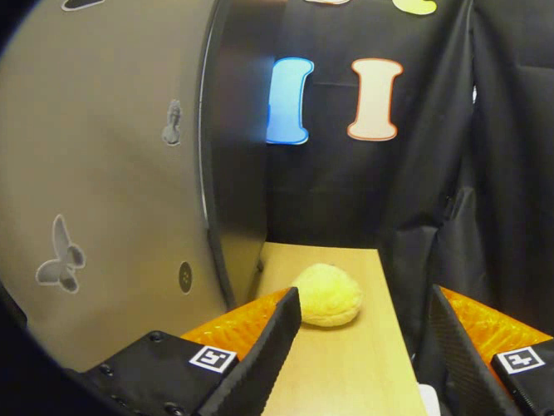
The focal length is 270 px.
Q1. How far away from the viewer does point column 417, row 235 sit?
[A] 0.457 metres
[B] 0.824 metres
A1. B

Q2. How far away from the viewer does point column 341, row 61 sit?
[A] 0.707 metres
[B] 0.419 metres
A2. A

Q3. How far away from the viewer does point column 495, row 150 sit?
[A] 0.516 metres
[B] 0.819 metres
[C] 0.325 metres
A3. A

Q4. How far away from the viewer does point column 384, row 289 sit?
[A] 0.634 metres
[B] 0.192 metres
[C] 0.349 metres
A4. A

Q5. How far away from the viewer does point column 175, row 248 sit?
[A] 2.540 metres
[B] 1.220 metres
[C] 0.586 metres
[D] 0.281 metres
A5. D

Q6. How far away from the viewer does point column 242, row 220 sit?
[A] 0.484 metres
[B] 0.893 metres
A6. A

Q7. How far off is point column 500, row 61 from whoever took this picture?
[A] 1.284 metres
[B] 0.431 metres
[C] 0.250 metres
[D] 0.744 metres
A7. B

